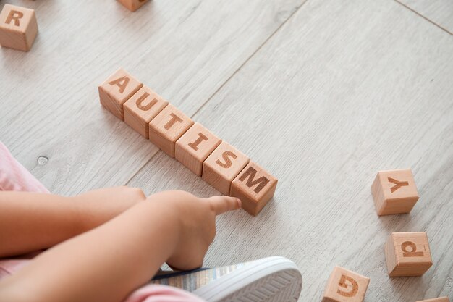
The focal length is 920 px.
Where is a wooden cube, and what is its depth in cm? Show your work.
Pixel: (253, 187)
Opposite edges: (251, 214), (255, 164)
Size in pixels = √((255 − 251)² + (214 − 164)²) = 50 px
Actual size ≈ 4.4 cm
Distance = focal length × actual size ÷ size in pixels = 920 × 4.4 ÷ 50 = 81.0 cm
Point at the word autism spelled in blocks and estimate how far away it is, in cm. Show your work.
Pixel: (187, 141)
Opposite edges: (104, 82), (269, 199)
Size in pixels = √((269 − 104)² + (199 − 82)²) = 202 px
Actual size ≈ 18.1 cm
Distance = focal length × actual size ÷ size in pixels = 920 × 18.1 ÷ 202 = 82.4 cm
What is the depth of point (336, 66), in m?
0.898
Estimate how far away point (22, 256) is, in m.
0.692
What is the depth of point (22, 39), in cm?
86.8
